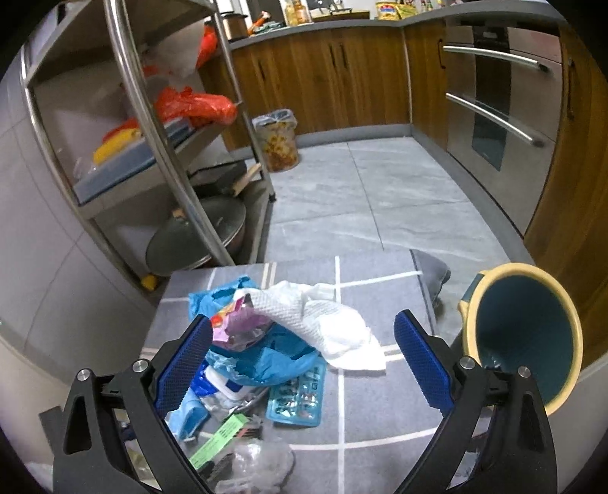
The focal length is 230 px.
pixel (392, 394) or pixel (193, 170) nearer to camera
pixel (392, 394)
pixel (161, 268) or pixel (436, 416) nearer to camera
pixel (436, 416)
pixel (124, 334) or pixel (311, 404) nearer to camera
pixel (311, 404)
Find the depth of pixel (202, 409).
Estimated at 24.2cm.
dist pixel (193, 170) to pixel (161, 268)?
Around 66.4cm, point to point.
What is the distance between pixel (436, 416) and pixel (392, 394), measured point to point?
The distance is about 6.9cm.
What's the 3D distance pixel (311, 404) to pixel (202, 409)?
Roughly 15.0cm.
